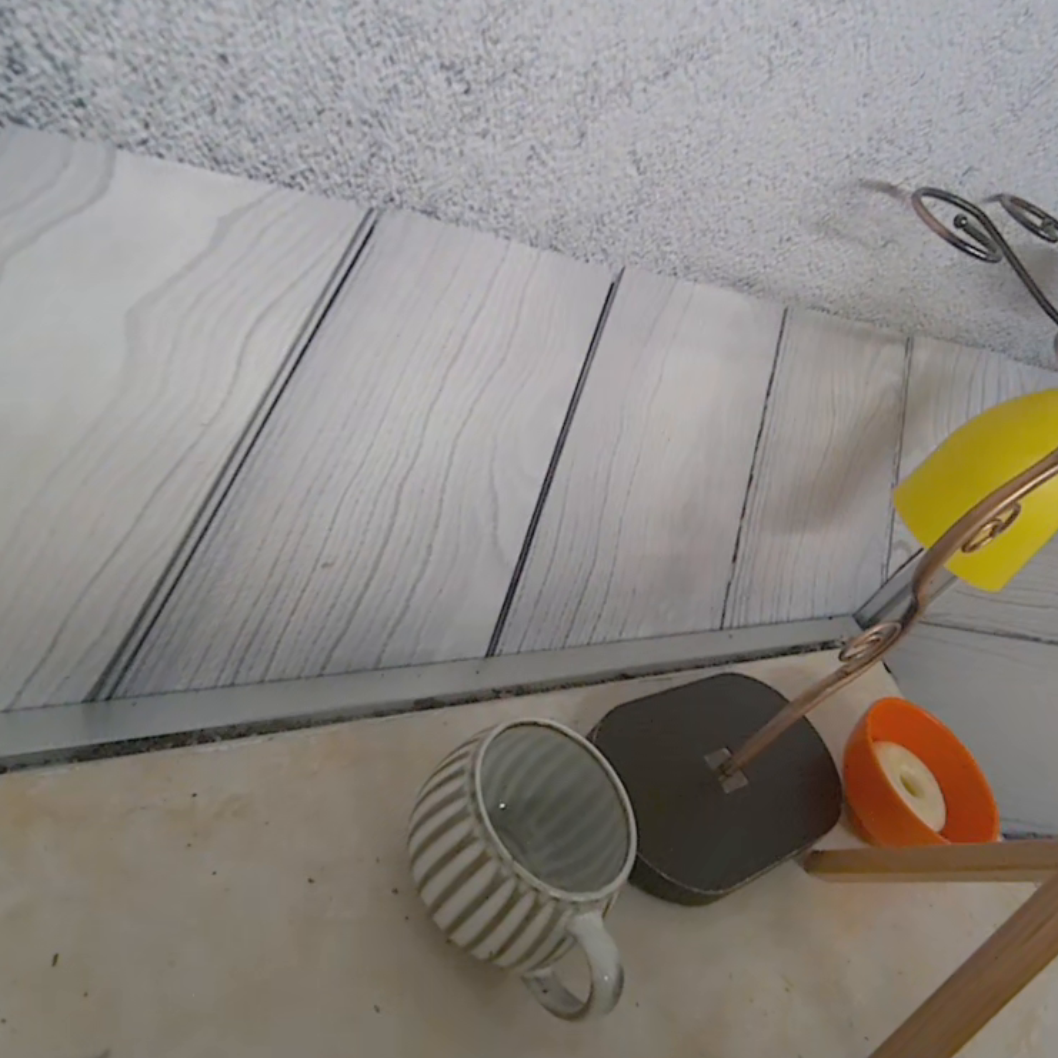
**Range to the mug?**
0.439m.

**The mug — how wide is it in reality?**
0.096m.

